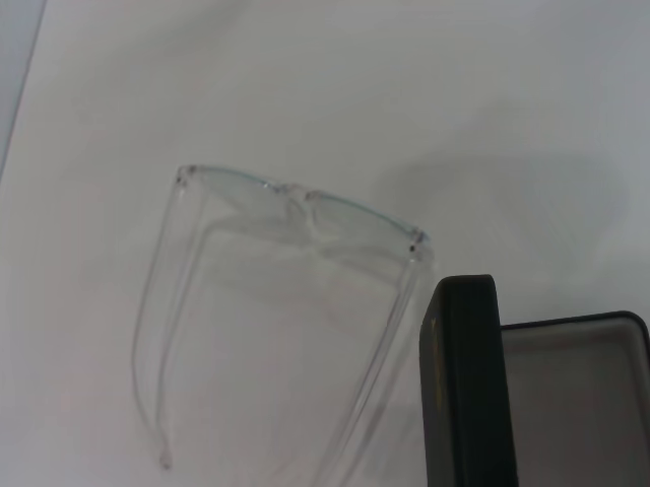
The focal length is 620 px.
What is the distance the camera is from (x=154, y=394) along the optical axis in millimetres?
346

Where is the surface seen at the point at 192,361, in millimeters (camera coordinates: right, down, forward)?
(-69, 64, 343)

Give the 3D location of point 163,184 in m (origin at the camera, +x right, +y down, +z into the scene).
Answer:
(-0.101, -0.041, 0.404)

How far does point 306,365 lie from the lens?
31.0cm

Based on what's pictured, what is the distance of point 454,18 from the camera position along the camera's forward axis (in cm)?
34.8

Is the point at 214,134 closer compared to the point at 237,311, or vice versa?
the point at 237,311

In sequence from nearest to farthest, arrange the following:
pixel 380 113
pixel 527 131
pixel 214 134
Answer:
pixel 527 131, pixel 380 113, pixel 214 134

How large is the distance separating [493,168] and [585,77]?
61 millimetres

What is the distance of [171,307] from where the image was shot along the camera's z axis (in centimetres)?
36.4

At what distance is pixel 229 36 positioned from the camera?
0.430 m

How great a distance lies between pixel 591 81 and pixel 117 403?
0.303 metres

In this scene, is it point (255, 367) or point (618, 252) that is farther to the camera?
point (255, 367)

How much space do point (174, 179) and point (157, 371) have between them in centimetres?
12.5

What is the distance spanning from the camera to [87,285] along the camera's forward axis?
402 millimetres

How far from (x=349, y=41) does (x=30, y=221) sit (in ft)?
0.854

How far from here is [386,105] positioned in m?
0.347

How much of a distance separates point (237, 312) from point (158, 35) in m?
0.245

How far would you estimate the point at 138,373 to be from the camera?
357mm

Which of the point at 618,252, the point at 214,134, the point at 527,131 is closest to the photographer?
the point at 618,252

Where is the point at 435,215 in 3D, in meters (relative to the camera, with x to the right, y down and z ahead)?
(0.058, -0.015, 0.307)

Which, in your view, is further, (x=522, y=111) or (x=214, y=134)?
(x=214, y=134)

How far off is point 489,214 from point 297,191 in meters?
0.112

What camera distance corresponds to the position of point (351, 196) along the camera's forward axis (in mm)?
335
